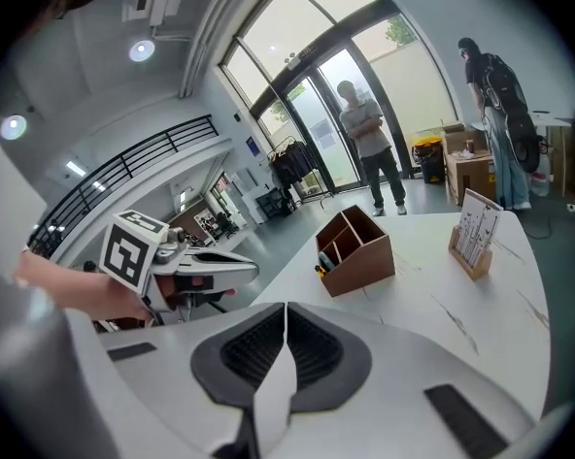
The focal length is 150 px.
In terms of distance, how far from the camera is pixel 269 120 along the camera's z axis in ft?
9.972

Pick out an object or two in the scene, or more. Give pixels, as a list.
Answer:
- box [358, 246]

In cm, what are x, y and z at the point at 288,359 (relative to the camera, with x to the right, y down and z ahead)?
(0.2, 28.4, 25.6)

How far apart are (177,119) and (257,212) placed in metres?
3.690

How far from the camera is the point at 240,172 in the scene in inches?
160.51

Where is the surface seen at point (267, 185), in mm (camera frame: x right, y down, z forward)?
(-555, -1221, 3995)

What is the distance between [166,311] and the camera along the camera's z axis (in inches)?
5.11

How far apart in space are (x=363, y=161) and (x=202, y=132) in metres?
4.400

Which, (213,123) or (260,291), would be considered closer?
(260,291)

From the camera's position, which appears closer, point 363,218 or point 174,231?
point 174,231

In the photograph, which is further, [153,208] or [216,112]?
[153,208]

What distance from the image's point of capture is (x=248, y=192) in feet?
13.815

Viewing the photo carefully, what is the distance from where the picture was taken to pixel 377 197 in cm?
169.5

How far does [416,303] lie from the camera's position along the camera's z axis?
0.682 ft

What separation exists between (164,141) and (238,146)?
80.20 inches

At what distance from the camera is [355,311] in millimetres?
274

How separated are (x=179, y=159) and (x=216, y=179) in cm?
229.0

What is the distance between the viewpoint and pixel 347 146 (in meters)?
2.379
